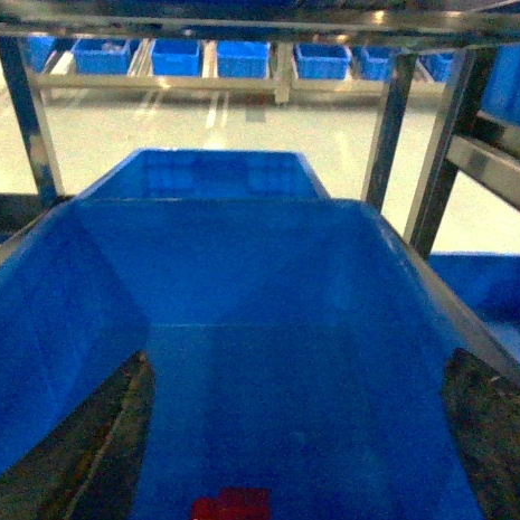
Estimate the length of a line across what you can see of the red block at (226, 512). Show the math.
True size ≈ 5.4 cm
Edge pixels: (191, 512), (270, 512)
Size in the image = 270 − 191 = 79 px
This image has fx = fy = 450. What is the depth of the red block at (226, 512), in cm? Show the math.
Depth = focal length × true size / size in the image = 450 × 5.4 / 79 = 30.8 cm
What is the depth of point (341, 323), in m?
0.541
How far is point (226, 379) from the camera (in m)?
0.482
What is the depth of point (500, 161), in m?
0.658
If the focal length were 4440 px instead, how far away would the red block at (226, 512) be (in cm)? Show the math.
Depth = focal length × true size / size in the image = 4440 × 5.4 / 79 = 303.5 cm
